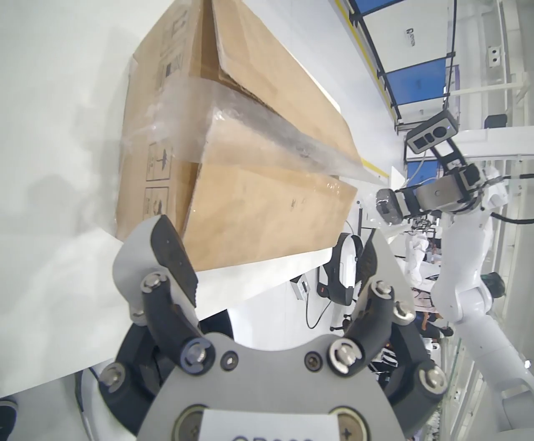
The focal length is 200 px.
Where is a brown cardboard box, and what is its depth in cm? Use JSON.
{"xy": [234, 211], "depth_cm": 16.6}
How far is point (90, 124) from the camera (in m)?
0.212
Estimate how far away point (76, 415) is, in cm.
51.1
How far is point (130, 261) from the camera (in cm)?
8.0
